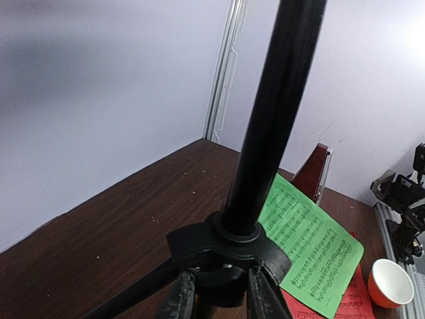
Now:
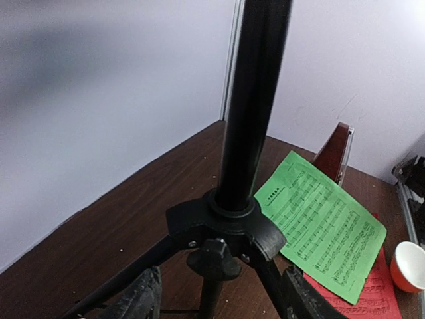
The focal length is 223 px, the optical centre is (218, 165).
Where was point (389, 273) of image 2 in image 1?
[366, 290]
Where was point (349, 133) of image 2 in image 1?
[328, 153]
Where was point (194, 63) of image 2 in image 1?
[181, 80]
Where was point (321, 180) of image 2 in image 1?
[299, 199]
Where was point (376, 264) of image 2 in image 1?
[353, 281]
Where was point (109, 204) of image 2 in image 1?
[89, 211]
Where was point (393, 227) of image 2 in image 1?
[370, 246]
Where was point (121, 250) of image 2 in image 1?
[97, 257]
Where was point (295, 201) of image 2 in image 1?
[273, 219]
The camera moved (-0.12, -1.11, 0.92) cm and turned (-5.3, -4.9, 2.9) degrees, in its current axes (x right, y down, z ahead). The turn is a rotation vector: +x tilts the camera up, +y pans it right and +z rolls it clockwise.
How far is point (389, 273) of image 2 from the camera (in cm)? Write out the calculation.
In image 1: (366, 290)
Lens distortion: too large to triangulate
Depth ≈ 32.5 cm
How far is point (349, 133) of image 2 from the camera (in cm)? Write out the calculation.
In image 1: (328, 153)
Lens distortion: too large to triangulate
Depth ≈ 39.3 cm
